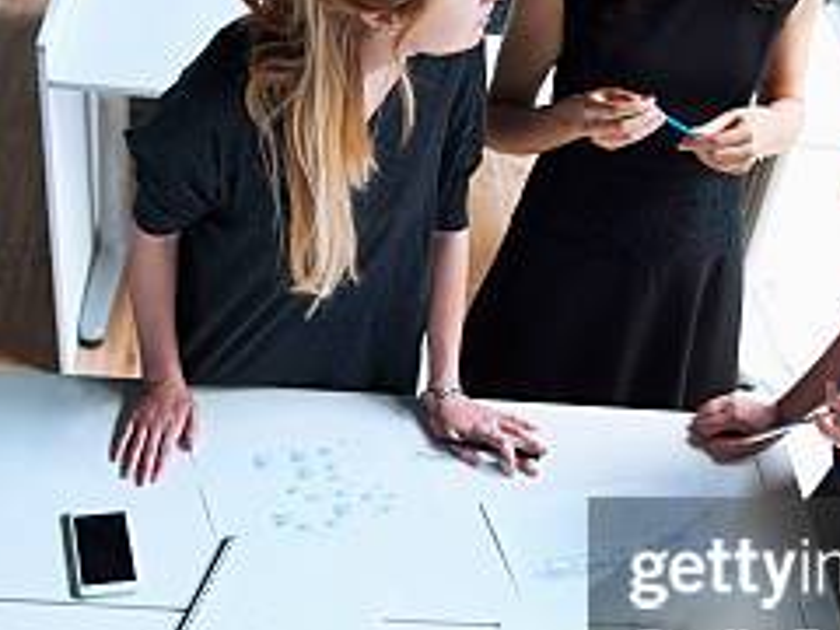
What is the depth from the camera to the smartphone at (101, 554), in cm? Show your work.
Opposite edges: (101, 511), (101, 596)
Actual span parallel to the image plane ≈ 9.4 cm
Apparent span = 596 - 511 = 85 px
Focal length ≈ 1440 px
Distance = focal length * actual span / apparent span = 1440 * 9.4 / 85 = 159.2 cm
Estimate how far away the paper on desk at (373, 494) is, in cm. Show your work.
Opposite edges: (195, 484), (504, 484)
Actual span parallel to the image plane ≈ 36.7 cm
Apparent span = 504 - 195 = 309 px
Distance = focal length * actual span / apparent span = 1440 * 36.7 / 309 = 171.0 cm
